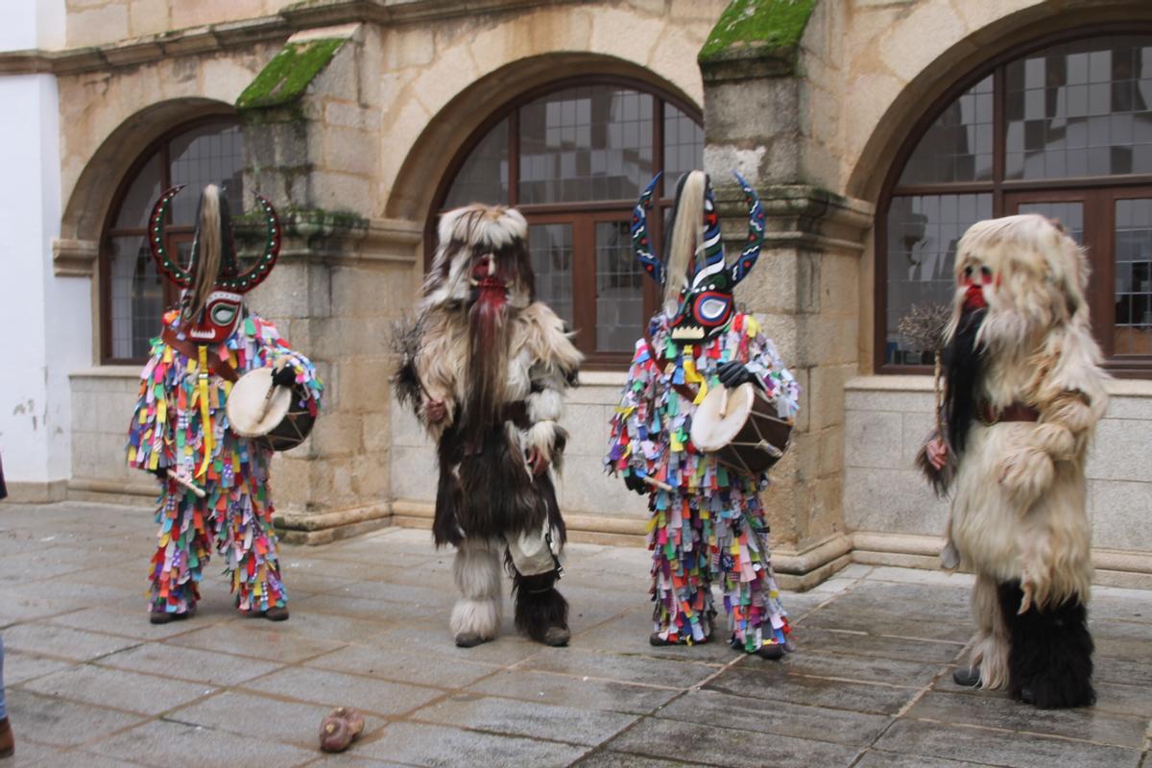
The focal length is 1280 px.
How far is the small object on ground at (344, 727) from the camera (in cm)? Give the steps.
Endpoints: (319, 729), (364, 729)
Actual size ~ 16.1 cm
Apparent size = 364 - 319 = 45 px
Depth = focal length * actual size / apparent size = 1280 * 16.1 / 45 = 458.0 cm
